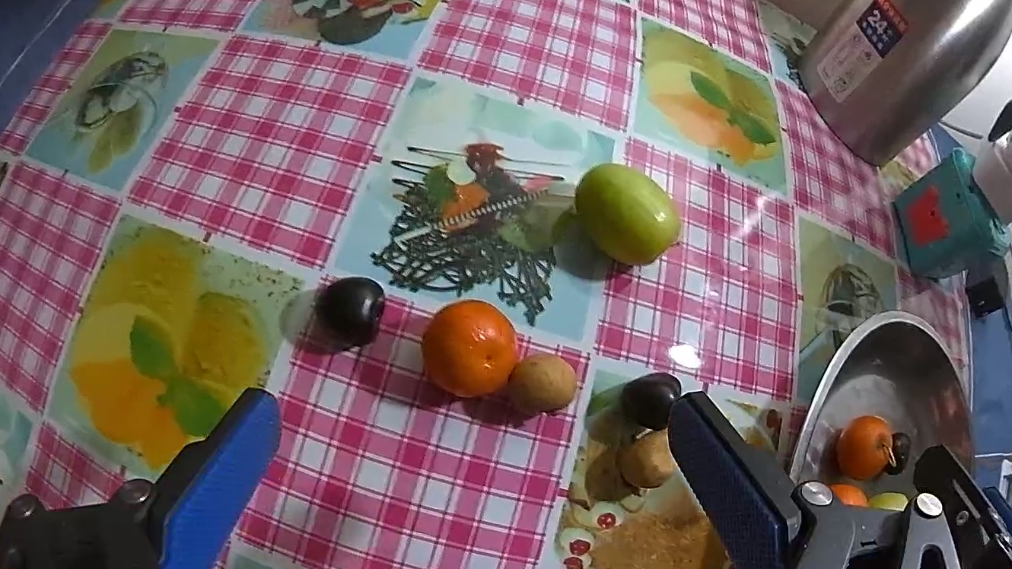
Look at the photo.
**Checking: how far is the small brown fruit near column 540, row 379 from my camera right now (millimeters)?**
about 166 millimeters

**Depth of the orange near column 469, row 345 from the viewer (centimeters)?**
about 16.1 centimeters

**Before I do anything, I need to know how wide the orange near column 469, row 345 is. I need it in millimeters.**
about 34 millimeters

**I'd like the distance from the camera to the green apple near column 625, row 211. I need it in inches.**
about 7.3 inches

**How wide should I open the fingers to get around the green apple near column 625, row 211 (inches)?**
about 1.9 inches

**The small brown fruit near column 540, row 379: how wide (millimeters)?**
about 26 millimeters

